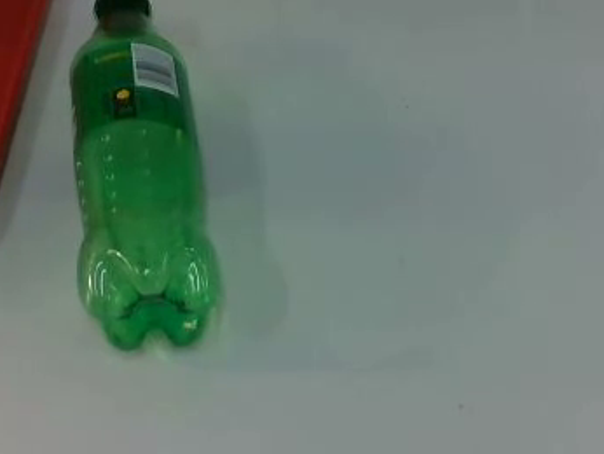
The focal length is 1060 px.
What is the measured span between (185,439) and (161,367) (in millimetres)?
40

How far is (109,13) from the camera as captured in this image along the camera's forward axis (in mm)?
591

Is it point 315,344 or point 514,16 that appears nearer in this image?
point 315,344

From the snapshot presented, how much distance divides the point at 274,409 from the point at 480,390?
0.297 ft

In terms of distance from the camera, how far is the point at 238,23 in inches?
25.38

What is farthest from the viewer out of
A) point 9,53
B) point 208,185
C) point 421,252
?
point 9,53

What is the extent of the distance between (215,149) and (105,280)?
129 millimetres

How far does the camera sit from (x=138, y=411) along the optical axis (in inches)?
17.98

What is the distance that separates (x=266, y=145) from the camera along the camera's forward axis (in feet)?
1.876

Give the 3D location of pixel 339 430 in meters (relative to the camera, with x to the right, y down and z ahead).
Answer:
(0.016, 0.087, 0.448)

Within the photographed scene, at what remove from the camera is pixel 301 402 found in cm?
45.9

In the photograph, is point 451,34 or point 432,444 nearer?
point 432,444

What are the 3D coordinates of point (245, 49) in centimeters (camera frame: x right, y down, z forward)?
(-3.3, -10.3, 62.8)

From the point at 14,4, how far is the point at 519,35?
0.302 meters

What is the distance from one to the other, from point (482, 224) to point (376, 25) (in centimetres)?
16.9

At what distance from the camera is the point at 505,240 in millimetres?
522

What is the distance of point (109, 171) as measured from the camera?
491 mm

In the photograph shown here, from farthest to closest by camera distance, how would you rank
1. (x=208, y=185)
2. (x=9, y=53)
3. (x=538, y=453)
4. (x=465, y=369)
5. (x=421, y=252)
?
(x=9, y=53) > (x=208, y=185) > (x=421, y=252) > (x=465, y=369) > (x=538, y=453)

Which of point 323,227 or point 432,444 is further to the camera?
point 323,227

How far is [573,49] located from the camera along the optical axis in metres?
0.622

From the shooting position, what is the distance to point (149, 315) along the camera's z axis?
1.532ft

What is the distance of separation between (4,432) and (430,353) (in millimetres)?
189

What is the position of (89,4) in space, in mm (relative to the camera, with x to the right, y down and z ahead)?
(-129, -135, 660)
